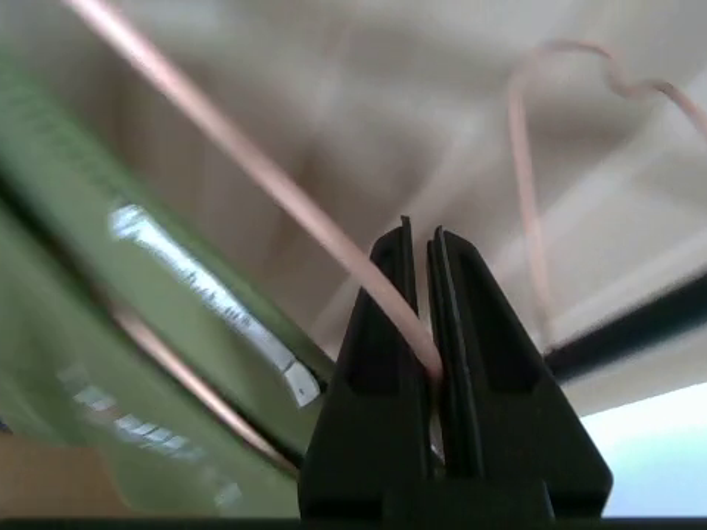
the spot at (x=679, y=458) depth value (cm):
88.6
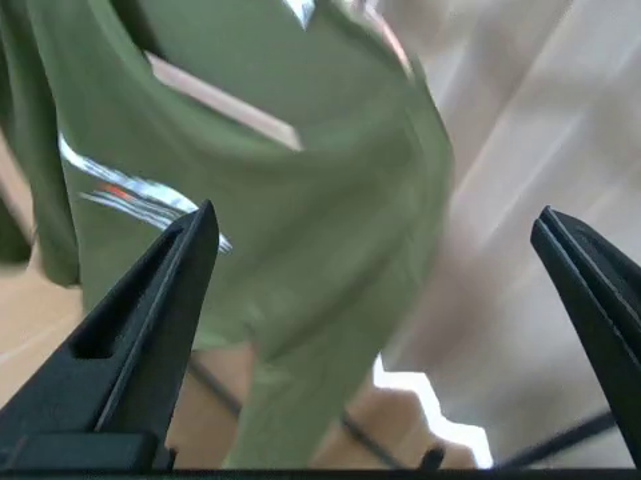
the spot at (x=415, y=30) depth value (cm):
57.7
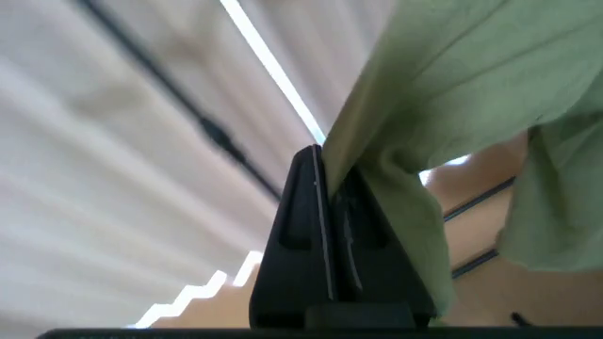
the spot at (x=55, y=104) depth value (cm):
54.8
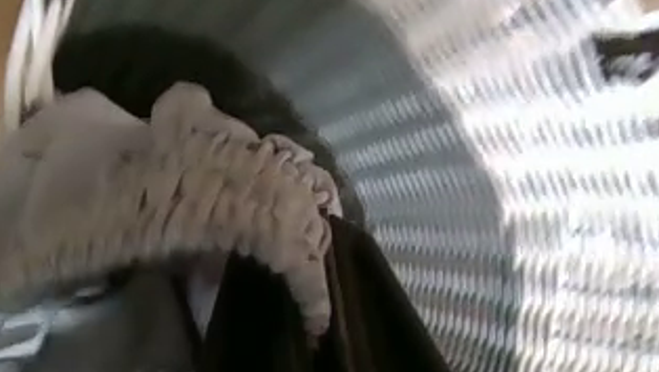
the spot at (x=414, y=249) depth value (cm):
59.3
